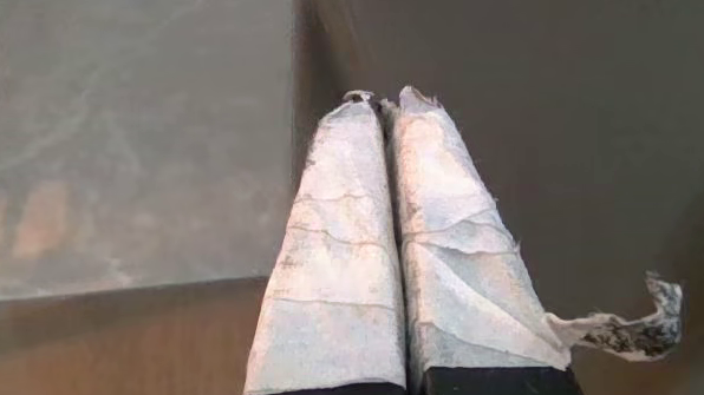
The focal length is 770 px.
- Find the distance between the point at (281, 93) and the camera. Measure in cm.
- Maybe 117.3 cm.
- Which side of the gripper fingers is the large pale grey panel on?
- To their left
- Check which of the point at (425, 4) and the point at (50, 19) is farther from the camera.
- the point at (50, 19)
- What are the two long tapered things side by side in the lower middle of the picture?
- They look like the gripper's two fingers, wrapped in pale tape.
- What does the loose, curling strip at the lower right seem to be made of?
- It seems to be a frayed piece of cloth-like tape.
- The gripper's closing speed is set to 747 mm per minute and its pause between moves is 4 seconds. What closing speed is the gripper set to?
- The closing speed is set to 747 mm per minute.
- Depth estimate for the point near (620, 25), please. Measure in cm.
- It's roughly 41.2 cm from the lens.
